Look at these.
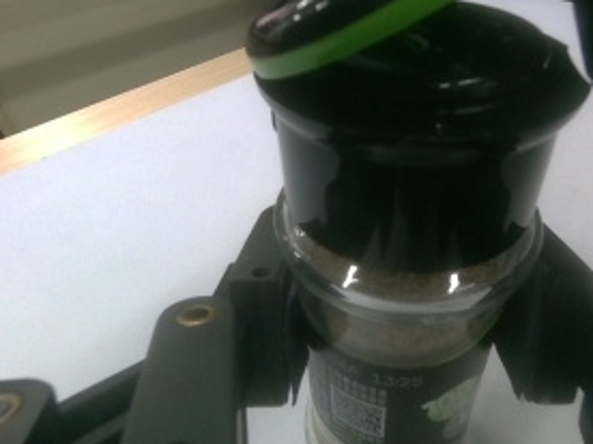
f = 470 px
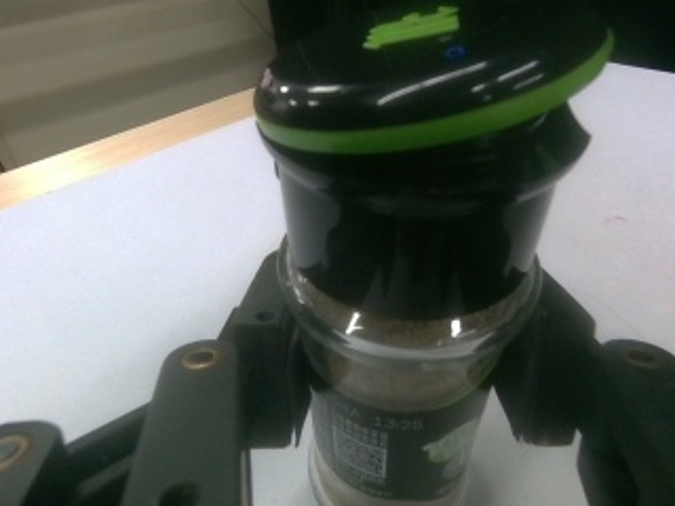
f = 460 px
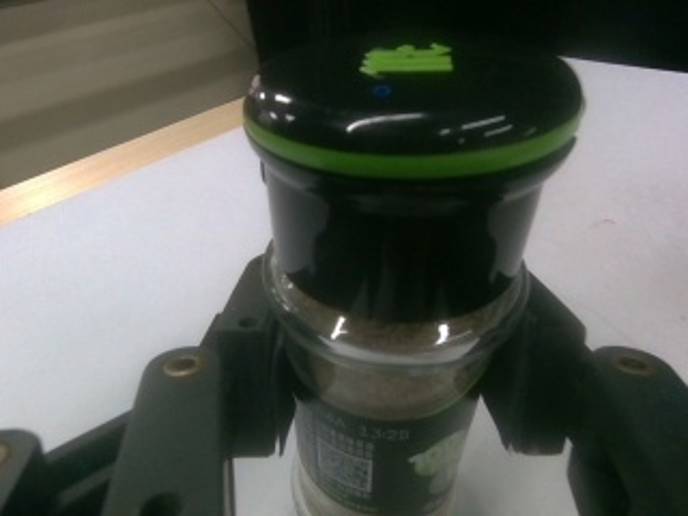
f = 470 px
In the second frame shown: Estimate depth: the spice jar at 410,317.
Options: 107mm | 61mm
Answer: 61mm
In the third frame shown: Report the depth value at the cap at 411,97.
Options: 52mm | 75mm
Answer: 52mm
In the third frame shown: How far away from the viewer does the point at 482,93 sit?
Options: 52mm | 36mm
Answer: 52mm
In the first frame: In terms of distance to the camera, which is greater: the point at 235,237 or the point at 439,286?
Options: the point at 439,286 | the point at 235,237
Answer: the point at 235,237
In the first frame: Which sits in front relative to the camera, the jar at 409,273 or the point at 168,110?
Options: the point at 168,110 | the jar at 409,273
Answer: the jar at 409,273
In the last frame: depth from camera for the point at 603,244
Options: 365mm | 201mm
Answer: 201mm
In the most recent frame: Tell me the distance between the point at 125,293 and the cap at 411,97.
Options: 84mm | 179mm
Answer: 179mm
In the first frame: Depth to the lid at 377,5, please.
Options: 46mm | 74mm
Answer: 46mm
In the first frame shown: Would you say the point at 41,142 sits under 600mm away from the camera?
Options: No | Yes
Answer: Yes
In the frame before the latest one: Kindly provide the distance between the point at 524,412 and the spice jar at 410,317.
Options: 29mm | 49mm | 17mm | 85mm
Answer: 29mm
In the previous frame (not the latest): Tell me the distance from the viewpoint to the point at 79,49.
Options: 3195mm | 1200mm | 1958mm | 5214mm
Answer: 1200mm
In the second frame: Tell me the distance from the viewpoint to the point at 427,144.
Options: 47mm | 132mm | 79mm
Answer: 47mm
